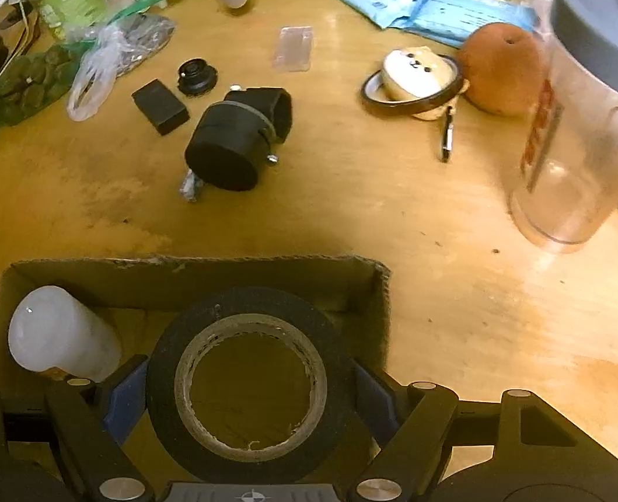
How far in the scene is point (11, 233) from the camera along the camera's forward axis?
34.1 cm

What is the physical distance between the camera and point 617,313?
9.70 inches

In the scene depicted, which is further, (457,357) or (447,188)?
(447,188)

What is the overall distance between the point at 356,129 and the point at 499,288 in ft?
0.544

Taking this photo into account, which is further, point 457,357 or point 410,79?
point 410,79

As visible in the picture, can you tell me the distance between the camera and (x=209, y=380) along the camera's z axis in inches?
10.02

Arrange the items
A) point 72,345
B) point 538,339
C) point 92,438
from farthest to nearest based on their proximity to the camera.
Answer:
point 538,339
point 72,345
point 92,438

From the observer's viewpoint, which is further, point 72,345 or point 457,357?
point 457,357

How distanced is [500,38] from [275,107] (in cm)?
18.9

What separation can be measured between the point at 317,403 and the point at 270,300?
35 mm

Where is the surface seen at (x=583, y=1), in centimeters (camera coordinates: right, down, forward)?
(12.4, -10.7, 14.0)

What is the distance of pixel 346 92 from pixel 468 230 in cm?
16.3

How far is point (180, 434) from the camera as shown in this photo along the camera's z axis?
4.60 inches

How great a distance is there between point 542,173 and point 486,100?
0.370ft

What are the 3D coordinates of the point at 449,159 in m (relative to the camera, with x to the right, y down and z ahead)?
(0.108, -0.070, 0.319)

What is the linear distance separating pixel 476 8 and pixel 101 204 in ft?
1.285

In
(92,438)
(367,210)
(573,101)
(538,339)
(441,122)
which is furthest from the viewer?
(441,122)

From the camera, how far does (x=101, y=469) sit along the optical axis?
0.185ft

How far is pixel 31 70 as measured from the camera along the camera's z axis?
1.307ft

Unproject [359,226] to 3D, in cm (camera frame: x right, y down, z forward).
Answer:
(3.5, -1.7, 30.0)

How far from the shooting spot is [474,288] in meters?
0.269

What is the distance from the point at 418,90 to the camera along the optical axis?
0.307 meters

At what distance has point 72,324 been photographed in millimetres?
218
